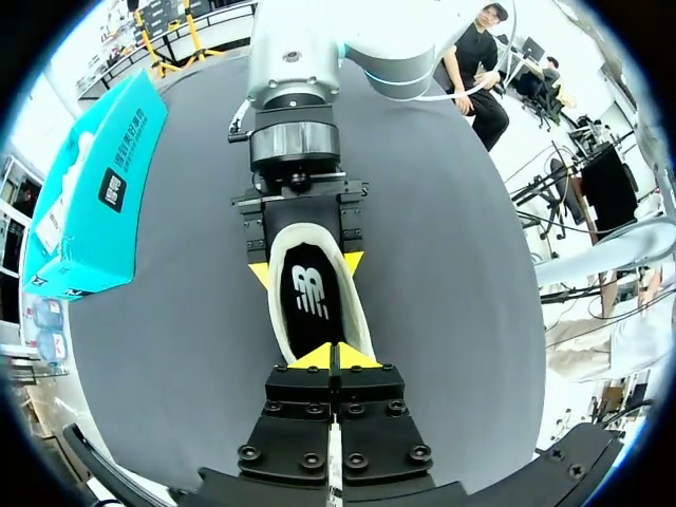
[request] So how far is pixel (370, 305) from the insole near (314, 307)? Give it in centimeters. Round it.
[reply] Around 7 centimeters.
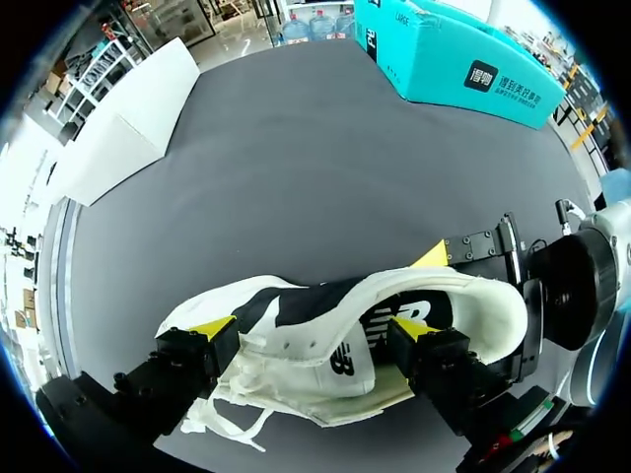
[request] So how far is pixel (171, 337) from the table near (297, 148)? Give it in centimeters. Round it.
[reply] Around 23 centimeters.
